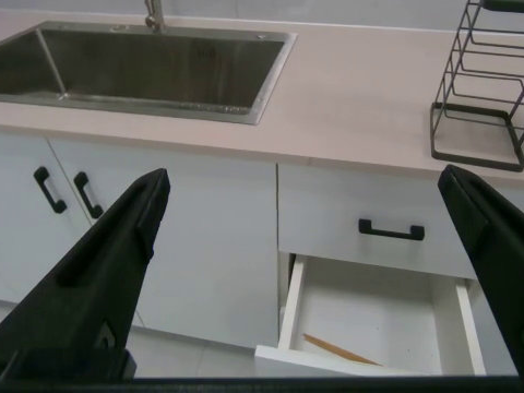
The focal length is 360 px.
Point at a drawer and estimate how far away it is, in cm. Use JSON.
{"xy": [390, 312], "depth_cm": 75.3}
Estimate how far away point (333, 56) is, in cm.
76.1
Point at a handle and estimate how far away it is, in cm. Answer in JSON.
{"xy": [417, 230], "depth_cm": 55.1}
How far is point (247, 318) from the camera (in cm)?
82.7
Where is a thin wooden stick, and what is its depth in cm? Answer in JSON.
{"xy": [320, 343], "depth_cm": 70.7}
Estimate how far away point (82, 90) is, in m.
0.985
